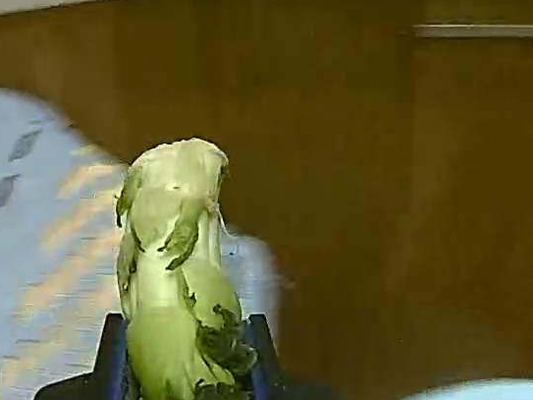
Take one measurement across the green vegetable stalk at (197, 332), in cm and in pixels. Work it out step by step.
Real size ≈ 2.1 cm
Edge pixels: (127, 339), (240, 328)
Apparent size = √((240 − 127)² + (339 − 328)²) = 114 px
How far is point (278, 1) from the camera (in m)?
0.419
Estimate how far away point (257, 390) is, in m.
0.099
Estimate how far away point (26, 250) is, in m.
0.292
